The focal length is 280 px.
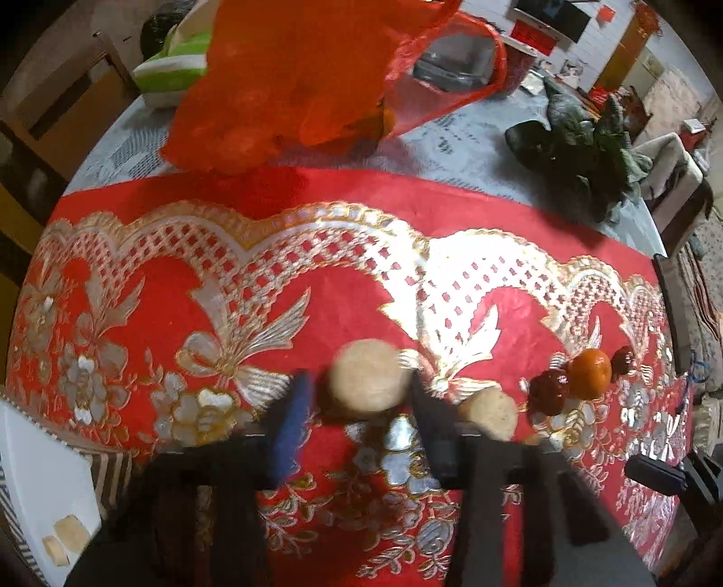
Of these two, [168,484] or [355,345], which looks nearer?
[168,484]

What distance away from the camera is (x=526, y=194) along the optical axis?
0.197 m

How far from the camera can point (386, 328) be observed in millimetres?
140

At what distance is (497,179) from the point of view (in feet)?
0.656

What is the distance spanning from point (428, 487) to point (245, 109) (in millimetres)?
228

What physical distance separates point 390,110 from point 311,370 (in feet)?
0.605

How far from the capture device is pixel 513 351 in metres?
0.143

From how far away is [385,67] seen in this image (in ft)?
0.250

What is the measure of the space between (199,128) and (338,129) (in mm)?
90

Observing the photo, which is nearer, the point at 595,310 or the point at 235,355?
the point at 235,355

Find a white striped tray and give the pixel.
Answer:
(45,473)

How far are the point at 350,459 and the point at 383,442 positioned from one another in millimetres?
18

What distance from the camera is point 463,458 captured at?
67 millimetres

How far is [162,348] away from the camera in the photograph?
12.3 centimetres

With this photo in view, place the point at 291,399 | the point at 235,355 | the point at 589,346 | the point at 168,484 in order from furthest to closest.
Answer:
the point at 589,346 → the point at 235,355 → the point at 291,399 → the point at 168,484

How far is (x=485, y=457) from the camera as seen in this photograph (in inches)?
2.46

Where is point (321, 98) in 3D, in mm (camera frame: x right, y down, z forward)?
(-18, -98, 105)

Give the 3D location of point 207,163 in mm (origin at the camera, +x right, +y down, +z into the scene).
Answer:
(-103, -96, 150)
